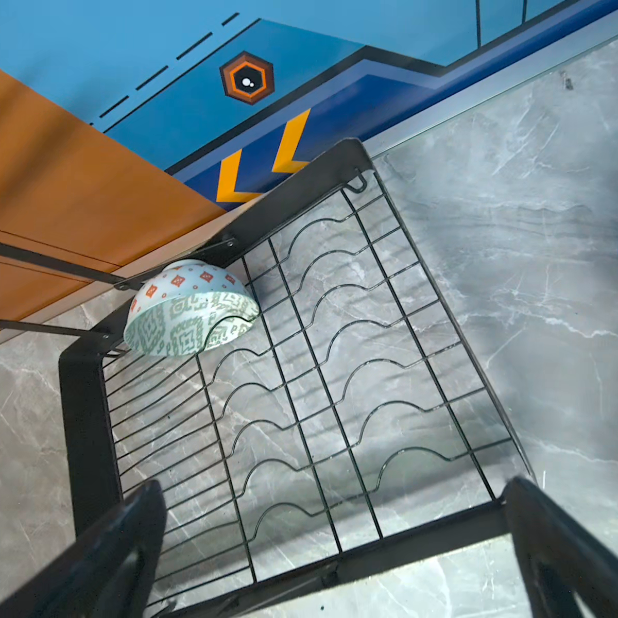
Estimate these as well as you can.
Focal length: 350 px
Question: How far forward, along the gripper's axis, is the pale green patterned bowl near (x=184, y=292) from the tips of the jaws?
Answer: approx. 0.194 m

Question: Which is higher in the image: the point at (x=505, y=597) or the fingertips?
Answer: the fingertips

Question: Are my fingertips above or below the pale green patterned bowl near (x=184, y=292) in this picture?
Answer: below

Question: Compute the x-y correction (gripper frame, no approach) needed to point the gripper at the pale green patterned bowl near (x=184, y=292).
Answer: left 0.120 m, down 0.034 m

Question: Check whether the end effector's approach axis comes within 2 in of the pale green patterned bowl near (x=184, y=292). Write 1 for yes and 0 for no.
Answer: 0

